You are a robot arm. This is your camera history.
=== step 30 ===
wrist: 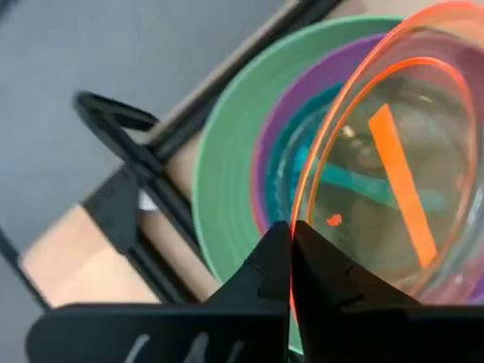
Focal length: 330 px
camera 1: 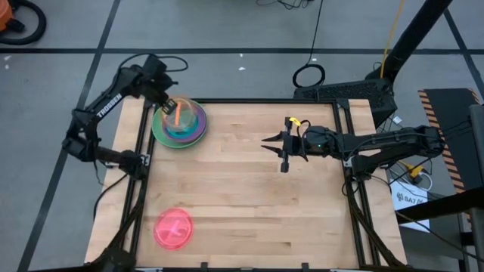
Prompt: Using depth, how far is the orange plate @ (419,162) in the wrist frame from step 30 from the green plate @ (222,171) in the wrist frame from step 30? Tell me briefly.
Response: Roughly 13.9 centimetres.

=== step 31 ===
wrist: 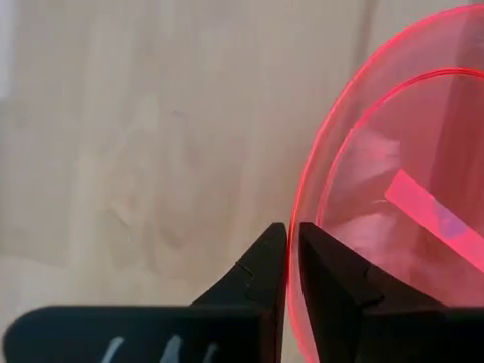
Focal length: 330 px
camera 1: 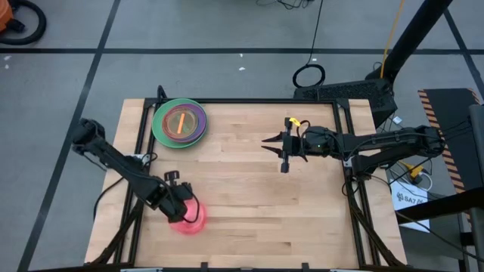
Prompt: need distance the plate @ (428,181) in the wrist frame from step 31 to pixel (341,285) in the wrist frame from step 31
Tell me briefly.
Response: ~12.6 centimetres

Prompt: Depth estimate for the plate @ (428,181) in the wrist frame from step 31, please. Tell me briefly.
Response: Somewhere near 16.1 centimetres.

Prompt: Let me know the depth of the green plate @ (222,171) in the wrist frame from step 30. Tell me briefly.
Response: Looks like 25.7 centimetres.

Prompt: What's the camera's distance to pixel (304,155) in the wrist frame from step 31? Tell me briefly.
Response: Looks like 17.2 centimetres.

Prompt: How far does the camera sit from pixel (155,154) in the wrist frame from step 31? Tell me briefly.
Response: Pixel (155,154) in the wrist frame from step 31 sits about 18.6 centimetres away.

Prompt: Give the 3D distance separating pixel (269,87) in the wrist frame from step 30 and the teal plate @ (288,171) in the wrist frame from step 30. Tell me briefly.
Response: Looks like 6.4 centimetres.

